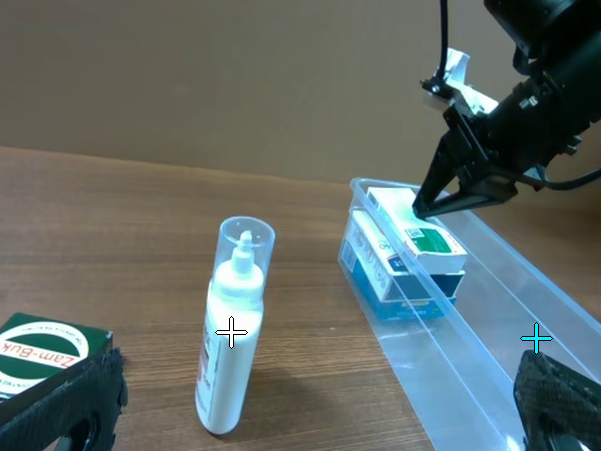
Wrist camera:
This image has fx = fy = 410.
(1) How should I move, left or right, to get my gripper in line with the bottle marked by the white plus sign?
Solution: left
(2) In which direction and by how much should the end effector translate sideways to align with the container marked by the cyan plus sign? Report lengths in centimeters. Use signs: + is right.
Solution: +19
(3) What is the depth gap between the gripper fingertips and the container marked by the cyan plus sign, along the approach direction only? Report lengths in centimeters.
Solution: 21
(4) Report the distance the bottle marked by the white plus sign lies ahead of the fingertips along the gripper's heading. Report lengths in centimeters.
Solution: 10
